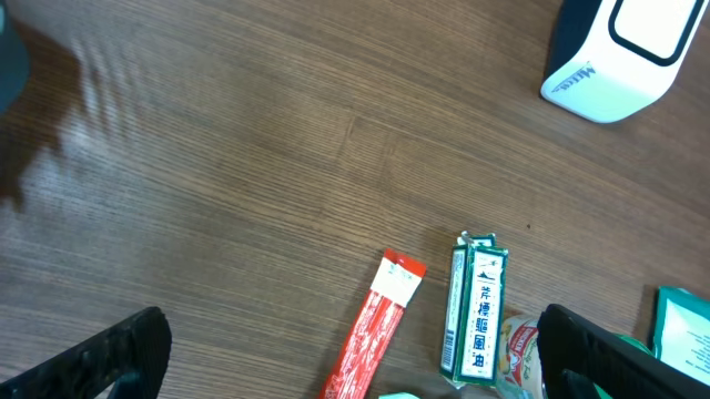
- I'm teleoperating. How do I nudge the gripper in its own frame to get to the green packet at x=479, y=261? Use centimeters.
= right by 8.7, down by 7.7 and forward by 13.7
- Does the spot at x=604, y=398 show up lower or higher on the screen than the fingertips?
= lower
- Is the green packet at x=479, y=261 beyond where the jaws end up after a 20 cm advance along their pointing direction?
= no
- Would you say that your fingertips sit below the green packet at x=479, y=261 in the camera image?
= yes
